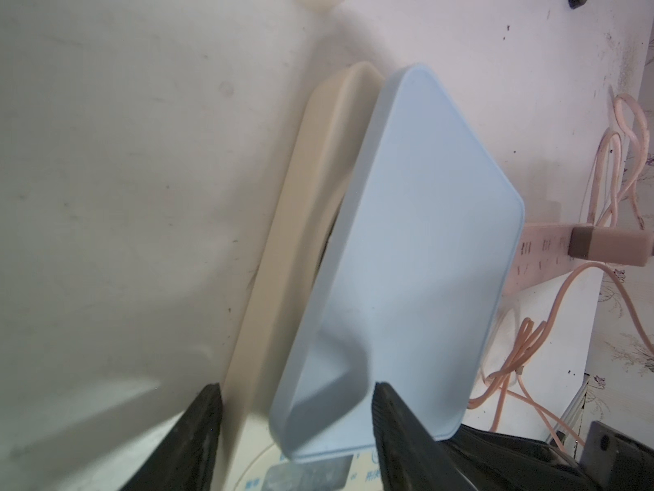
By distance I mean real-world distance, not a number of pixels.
1. Straight-line distance, pixel column 527, row 379 to pixel column 355, row 241?
40.1 cm
2. Are the camera and pixel column 527, row 379 separated by more than 60 cm? (yes/no)
no
3. what depth is pixel column 575, row 48 at
28.4 cm
4. What is the distance between the camera and pixel column 210, row 115?
7.9 cm
5. Give me the range from the camera to pixel column 139, row 251.
7.5 cm
